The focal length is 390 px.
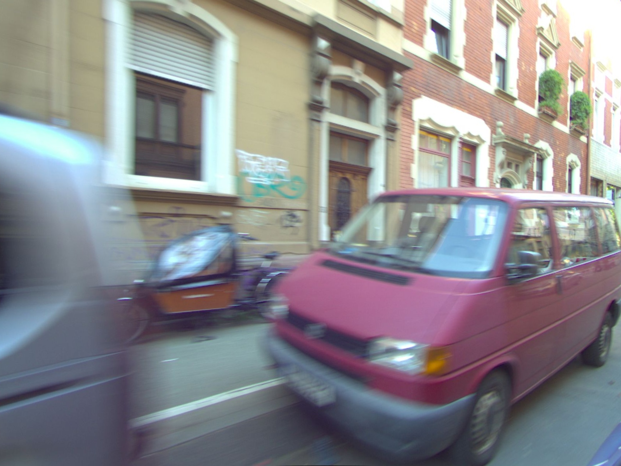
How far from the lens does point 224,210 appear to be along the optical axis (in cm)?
546

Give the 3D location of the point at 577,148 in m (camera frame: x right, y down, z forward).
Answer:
(10.46, -3.19, 14.73)

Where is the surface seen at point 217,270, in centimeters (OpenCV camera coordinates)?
(-124, 48, 521)

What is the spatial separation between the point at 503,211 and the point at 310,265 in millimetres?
1573

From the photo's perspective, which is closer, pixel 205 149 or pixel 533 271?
pixel 533 271

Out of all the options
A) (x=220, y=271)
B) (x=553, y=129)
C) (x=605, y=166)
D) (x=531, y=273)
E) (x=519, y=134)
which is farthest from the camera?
(x=605, y=166)

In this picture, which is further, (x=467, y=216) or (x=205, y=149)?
(x=205, y=149)

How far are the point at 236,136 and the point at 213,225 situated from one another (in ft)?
4.33

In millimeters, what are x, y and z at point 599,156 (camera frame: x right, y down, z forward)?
(12689, -3236, 16467)

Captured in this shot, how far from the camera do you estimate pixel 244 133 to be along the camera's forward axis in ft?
18.6

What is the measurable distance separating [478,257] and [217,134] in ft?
13.1

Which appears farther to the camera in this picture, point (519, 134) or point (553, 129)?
point (553, 129)

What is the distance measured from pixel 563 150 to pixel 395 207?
13.6 metres

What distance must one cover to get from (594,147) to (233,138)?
16.6 meters

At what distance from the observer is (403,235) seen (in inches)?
174

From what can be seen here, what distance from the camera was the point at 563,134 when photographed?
13828 millimetres

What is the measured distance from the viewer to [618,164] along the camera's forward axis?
1850 centimetres

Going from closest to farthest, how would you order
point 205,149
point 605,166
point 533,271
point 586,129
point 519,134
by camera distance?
point 533,271
point 205,149
point 519,134
point 586,129
point 605,166

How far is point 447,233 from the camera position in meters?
4.05

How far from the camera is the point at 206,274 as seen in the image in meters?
5.11

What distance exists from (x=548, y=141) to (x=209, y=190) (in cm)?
1242

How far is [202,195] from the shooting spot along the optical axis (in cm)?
520

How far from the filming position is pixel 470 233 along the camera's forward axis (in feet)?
12.9
